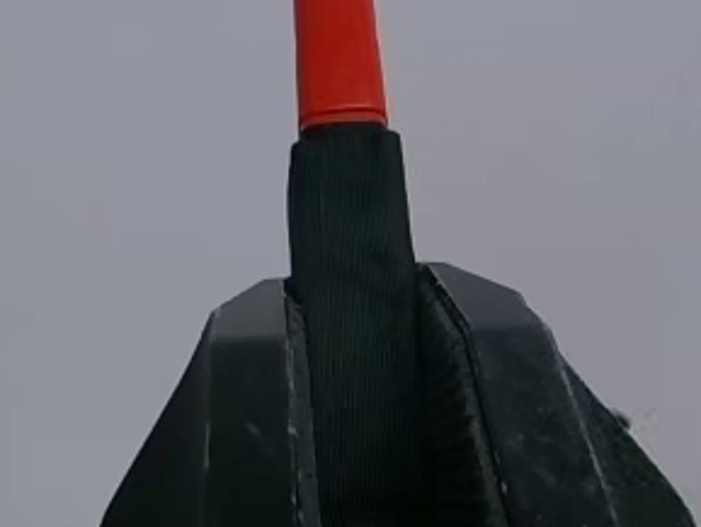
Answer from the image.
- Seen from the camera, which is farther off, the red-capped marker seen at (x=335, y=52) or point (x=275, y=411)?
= red-capped marker seen at (x=335, y=52)
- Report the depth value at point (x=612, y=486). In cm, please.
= 6.8
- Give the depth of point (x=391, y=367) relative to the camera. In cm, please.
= 9.3
